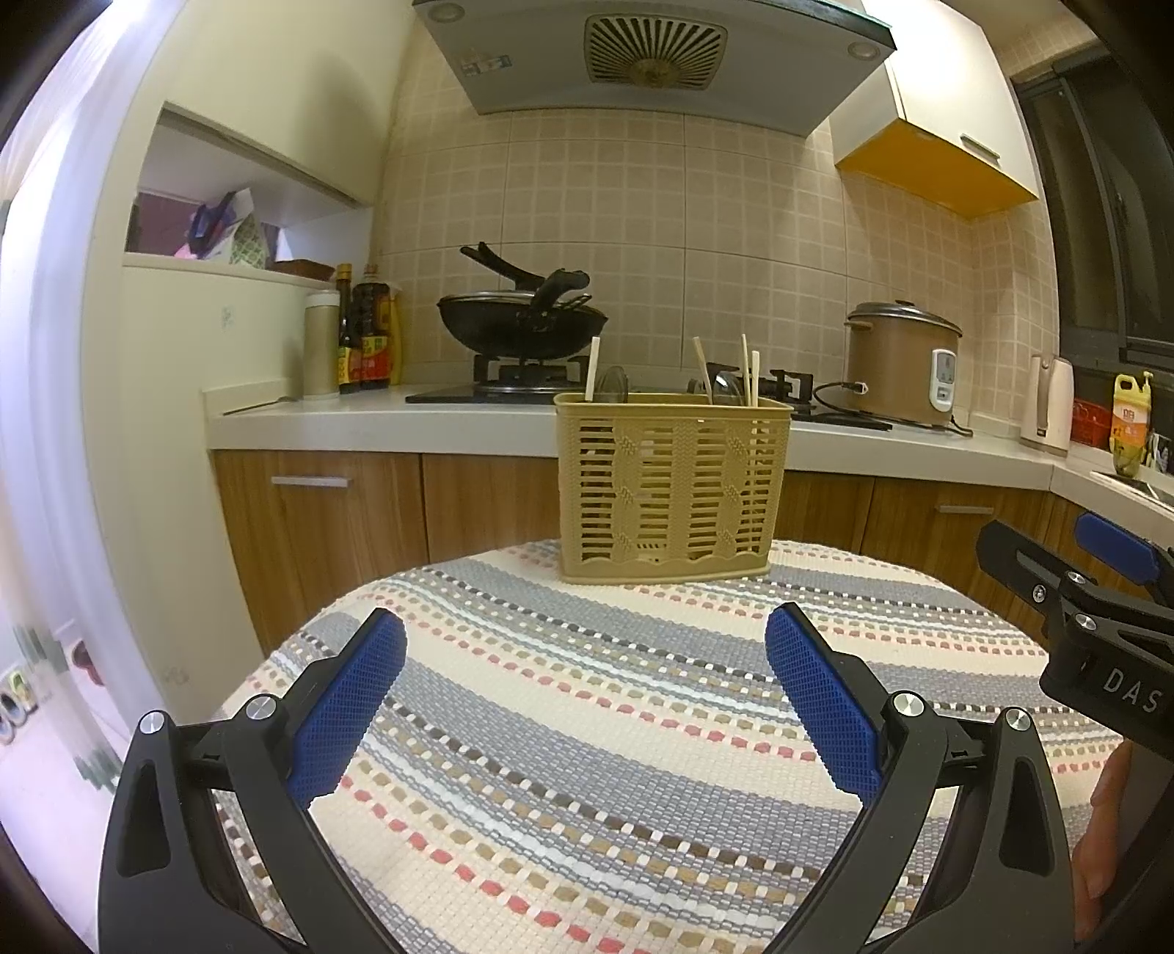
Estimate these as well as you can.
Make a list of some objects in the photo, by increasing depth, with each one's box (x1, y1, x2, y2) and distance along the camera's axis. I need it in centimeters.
- beige plastic basket: [555, 393, 792, 583], 34.1 cm
- black wok: [437, 243, 608, 360], 65.9 cm
- beige cylindrical container: [303, 291, 340, 398], 66.1 cm
- brown rice cooker: [845, 300, 962, 426], 69.7 cm
- black gas stove: [405, 354, 588, 405], 78.8 cm
- dark sauce bottle: [335, 263, 362, 394], 79.5 cm
- yellow detergent bottle: [389, 284, 404, 385], 101.6 cm
- black gas stove: [706, 362, 892, 432], 105.0 cm

